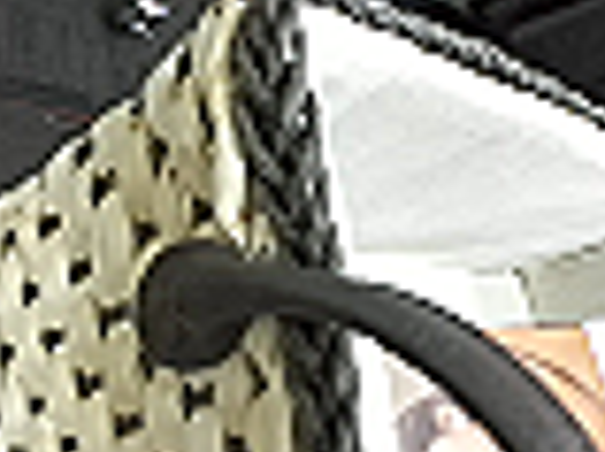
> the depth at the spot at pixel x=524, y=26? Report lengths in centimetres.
165.2 cm
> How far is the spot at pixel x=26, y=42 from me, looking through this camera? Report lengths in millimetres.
1272 mm
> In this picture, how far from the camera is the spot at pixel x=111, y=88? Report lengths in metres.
1.353 m
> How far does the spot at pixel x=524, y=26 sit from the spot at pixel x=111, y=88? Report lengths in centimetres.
96.4 cm
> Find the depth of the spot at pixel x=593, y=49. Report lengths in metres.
1.510 m
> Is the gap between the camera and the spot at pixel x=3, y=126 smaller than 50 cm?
no
